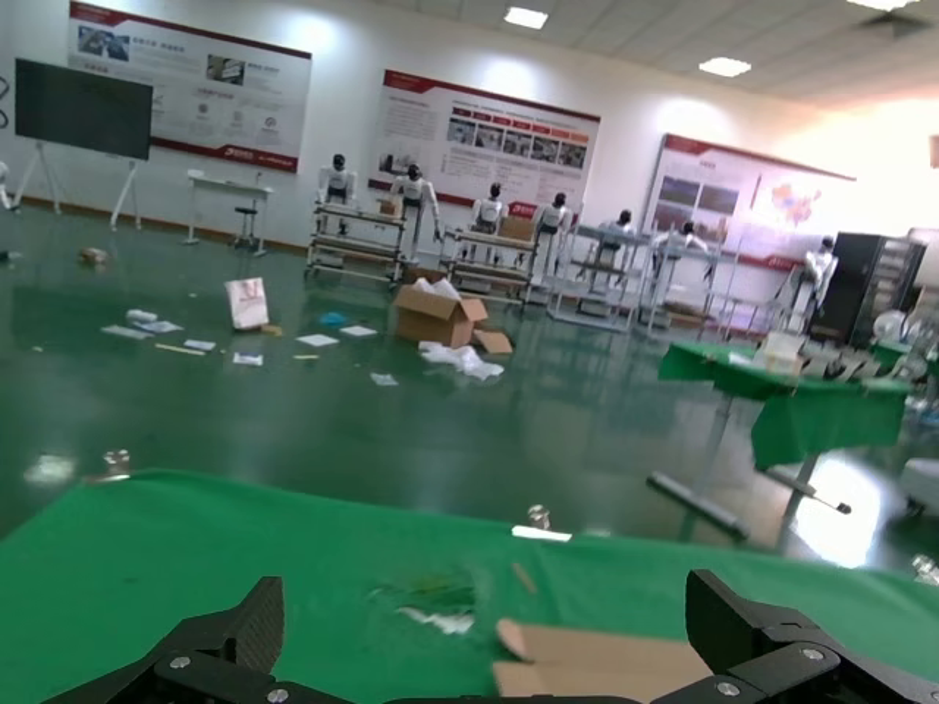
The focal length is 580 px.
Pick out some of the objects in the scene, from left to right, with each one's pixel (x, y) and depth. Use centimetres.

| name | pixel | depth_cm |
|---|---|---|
| black television screen | [74, 107] | 632.3 |
| white paper bag | [247, 298] | 390.5 |
| black stool | [247, 238] | 721.8 |
| metal rack | [327, 252] | 683.5 |
| humanoid robot | [338, 184] | 693.9 |
| brown cardboard box | [392, 207] | 699.4 |
| humanoid robot | [417, 192] | 703.8 |
| brown cardboard box | [421, 316] | 447.4 |
| crumpled clear plastic bag | [467, 361] | 412.9 |
| humanoid robot | [487, 216] | 737.6 |
| brown cardboard piece | [493, 342] | 487.7 |
| metal rack | [517, 283] | 712.8 |
| brown cardboard box | [521, 229] | 740.0 |
| humanoid robot | [552, 222] | 732.0 |
| brown cardboard piece | [558, 662] | 52.5 |
| metal rack | [609, 298] | 737.4 |
| humanoid robot | [663, 266] | 745.4 |

